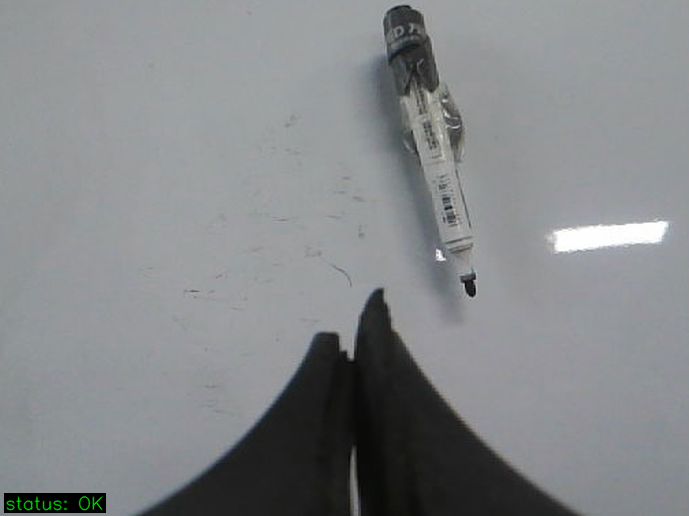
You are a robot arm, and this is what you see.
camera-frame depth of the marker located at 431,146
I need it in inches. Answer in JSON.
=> {"estimate_in": 12.0}
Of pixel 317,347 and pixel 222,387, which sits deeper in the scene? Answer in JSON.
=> {"estimate": "pixel 222,387"}
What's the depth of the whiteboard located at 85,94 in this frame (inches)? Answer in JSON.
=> {"estimate_in": 13.6}
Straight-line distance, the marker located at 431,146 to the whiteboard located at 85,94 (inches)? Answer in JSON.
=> {"estimate_in": 7.1}
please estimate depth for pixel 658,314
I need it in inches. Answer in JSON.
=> {"estimate_in": 12.4}
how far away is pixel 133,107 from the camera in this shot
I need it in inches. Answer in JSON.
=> {"estimate_in": 13.5}
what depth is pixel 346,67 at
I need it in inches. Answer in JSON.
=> {"estimate_in": 13.2}
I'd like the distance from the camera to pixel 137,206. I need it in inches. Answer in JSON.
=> {"estimate_in": 13.4}
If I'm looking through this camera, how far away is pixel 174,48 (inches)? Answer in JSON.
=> {"estimate_in": 13.6}
